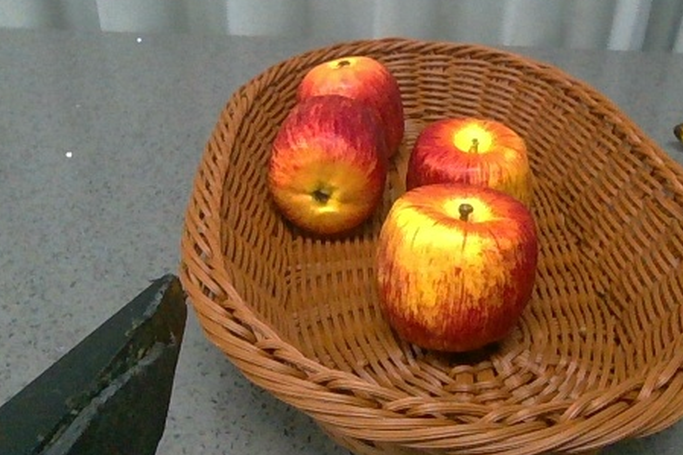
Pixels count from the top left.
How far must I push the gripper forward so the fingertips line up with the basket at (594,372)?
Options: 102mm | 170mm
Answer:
102mm
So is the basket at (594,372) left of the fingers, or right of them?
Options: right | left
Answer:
right
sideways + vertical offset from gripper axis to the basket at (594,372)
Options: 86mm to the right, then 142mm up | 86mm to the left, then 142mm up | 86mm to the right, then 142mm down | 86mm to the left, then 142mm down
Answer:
86mm to the right, then 142mm down
